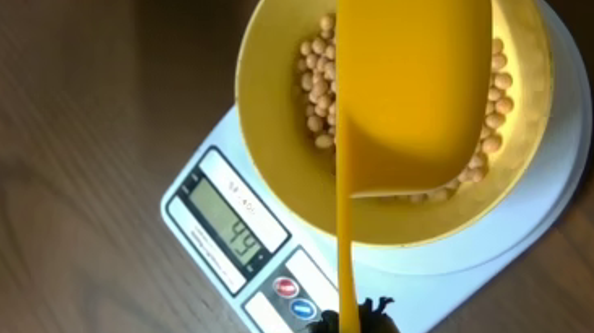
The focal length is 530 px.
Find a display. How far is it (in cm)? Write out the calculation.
Position in the image: (232, 231)
Opposite edges: (194, 185), (253, 257)
Size in pixels = sqrt((253 - 194)^2 + (257 - 185)^2) = 93 px
Actual size ≈ 5.2 cm
Depth = focal length * actual size / size in pixels = 530 * 5.2 / 93 = 29.6 cm
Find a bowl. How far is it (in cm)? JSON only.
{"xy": [395, 223], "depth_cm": 20.6}
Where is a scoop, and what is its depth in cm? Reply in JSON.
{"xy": [413, 13], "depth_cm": 10.3}
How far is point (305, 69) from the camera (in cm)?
23.2
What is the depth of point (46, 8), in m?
0.350
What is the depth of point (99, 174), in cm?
34.1
